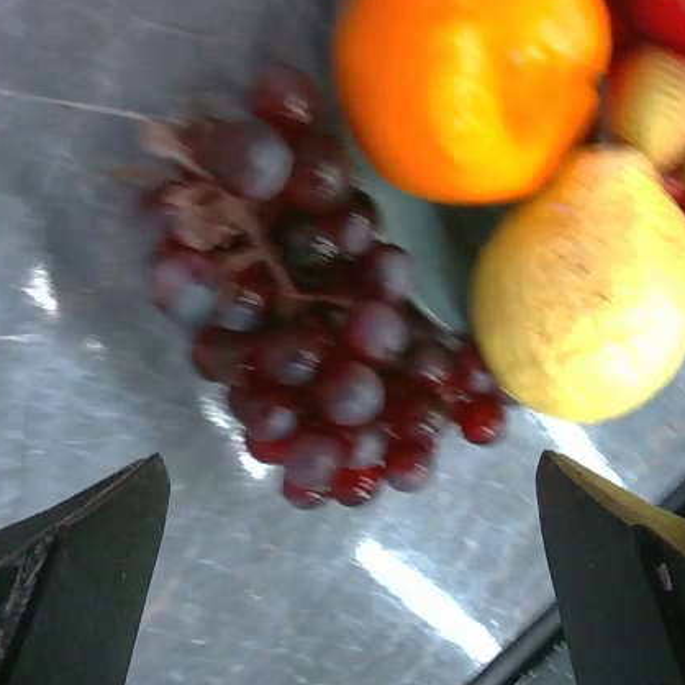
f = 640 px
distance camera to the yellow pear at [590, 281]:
192 mm
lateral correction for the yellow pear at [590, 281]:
right
